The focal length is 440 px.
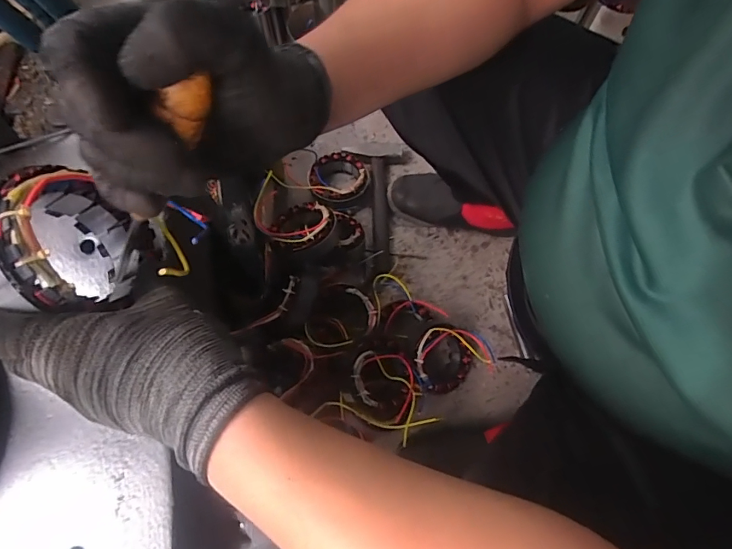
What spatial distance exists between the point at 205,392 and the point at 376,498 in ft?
0.334

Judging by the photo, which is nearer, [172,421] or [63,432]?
[172,421]

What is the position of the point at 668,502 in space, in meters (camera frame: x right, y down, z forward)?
(0.234, 0.177, 0.338)

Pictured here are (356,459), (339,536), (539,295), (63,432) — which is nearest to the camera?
(339,536)

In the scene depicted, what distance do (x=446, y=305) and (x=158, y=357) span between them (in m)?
0.626

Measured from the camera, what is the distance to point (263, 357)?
702mm

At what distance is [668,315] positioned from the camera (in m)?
0.266

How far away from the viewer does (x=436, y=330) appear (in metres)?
0.691

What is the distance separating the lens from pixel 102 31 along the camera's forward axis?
191 millimetres

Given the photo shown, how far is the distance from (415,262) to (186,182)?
629 mm

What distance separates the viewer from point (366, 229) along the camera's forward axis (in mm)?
864

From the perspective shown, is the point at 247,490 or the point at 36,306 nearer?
the point at 247,490

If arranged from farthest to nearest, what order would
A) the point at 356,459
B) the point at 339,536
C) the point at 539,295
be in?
1. the point at 539,295
2. the point at 356,459
3. the point at 339,536

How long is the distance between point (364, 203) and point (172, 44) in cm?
68.5

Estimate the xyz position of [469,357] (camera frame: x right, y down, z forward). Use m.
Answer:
(0.174, 0.139, 0.736)

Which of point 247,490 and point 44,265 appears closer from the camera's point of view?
point 247,490

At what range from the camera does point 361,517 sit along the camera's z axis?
0.675 feet

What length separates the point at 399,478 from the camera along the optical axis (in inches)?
8.97

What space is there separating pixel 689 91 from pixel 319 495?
0.281 meters

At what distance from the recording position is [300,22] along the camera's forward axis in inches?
33.13

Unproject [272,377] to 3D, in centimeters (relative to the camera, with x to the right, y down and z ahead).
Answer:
(-15.2, 16.8, 71.3)

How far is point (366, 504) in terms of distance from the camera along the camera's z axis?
209mm

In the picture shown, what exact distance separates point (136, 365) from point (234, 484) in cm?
8.3
